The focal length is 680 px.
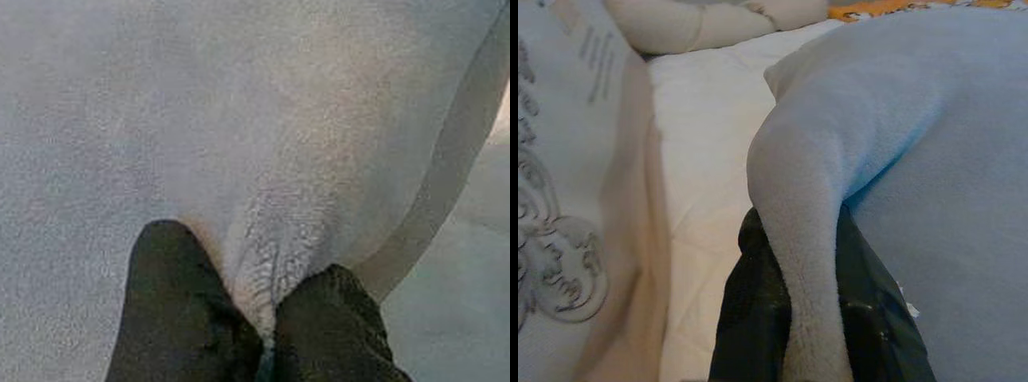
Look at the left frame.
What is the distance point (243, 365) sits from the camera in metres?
0.069

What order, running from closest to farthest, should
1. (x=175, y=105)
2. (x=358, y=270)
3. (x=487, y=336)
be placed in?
1. (x=358, y=270)
2. (x=175, y=105)
3. (x=487, y=336)

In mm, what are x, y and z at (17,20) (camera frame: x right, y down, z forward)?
(-54, -39, 151)

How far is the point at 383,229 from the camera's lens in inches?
3.96

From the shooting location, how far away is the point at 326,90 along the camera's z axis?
0.110 meters

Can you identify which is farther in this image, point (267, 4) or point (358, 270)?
point (267, 4)

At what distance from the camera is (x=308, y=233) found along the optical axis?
0.085 m

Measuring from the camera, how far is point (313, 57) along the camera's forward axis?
4.62 inches

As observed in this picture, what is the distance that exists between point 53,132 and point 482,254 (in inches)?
9.76

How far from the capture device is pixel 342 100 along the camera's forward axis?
4.26 inches

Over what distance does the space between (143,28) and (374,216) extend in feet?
0.214

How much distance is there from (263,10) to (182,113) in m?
0.027

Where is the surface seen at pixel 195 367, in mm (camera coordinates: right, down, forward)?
(-6, 17, 65)

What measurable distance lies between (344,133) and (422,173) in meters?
0.022

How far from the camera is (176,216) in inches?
4.00

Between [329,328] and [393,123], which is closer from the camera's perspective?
[329,328]

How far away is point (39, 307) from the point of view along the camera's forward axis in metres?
0.108

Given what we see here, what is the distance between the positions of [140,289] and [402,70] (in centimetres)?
6.7

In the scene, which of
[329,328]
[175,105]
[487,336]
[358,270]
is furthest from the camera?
[487,336]

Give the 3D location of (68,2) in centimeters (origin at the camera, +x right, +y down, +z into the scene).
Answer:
(-4.1, -4.2, 14.8)

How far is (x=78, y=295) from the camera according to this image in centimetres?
10.7

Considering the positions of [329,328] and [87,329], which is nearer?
[329,328]

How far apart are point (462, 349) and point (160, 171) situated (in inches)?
8.88
